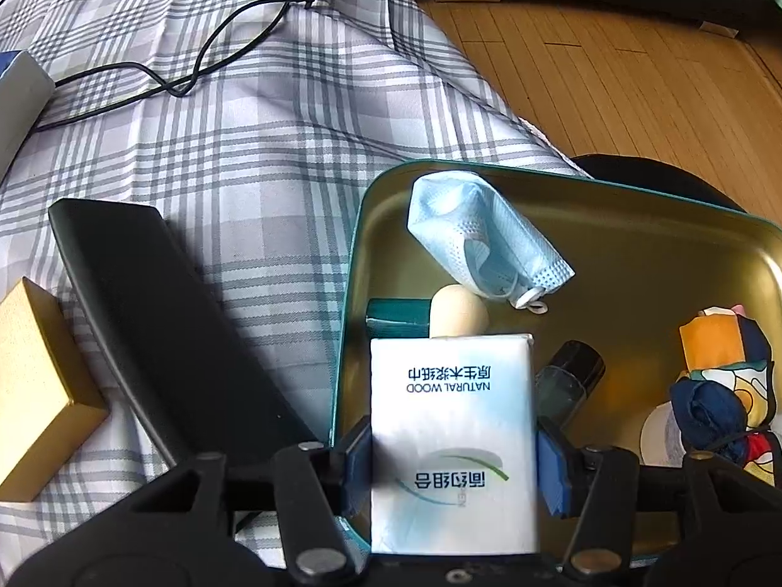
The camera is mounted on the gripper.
length the face mask at (468, 227) please
Use centimetres.
Answer:
8.3cm.
Which of these is closer to the viewer: the grey plaid bed cover at (259, 168) or the face mask at (468, 227)?
Answer:
The face mask.
the depth at the tin tray at (650, 259)? Use centimetres.
Answer:
28.0cm.
